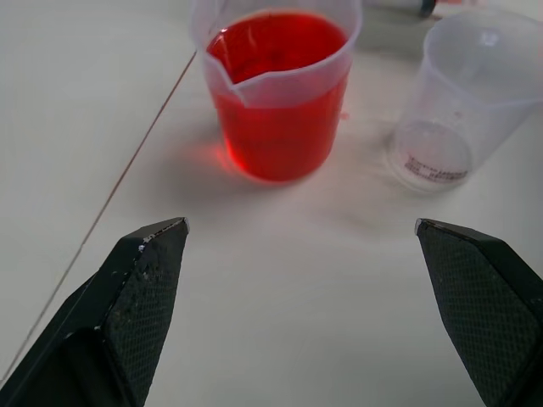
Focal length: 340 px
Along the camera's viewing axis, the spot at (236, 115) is 18.2 centimeters out.
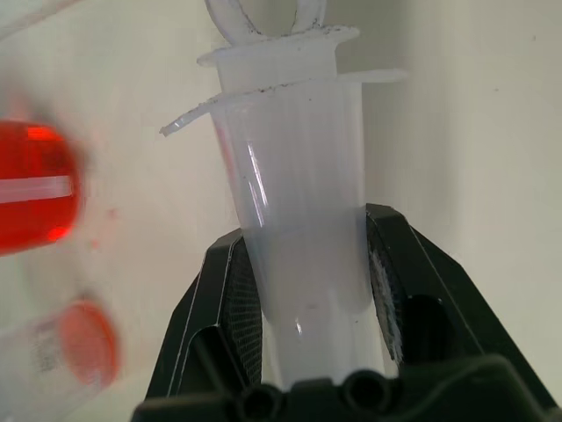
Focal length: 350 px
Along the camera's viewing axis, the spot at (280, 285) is 8.6 centimeters out.
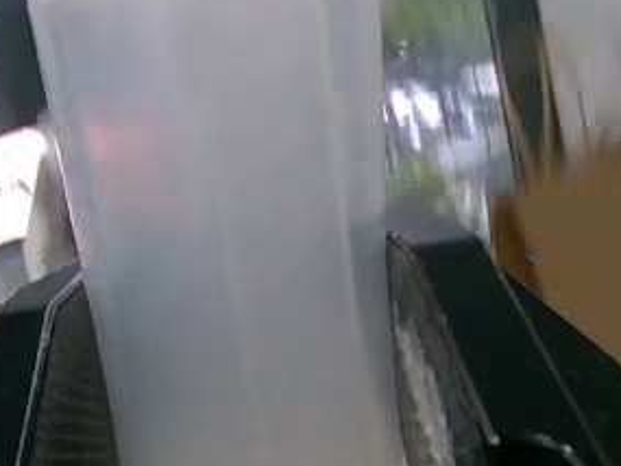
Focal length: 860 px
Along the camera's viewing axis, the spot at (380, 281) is 9.1 centimeters out.
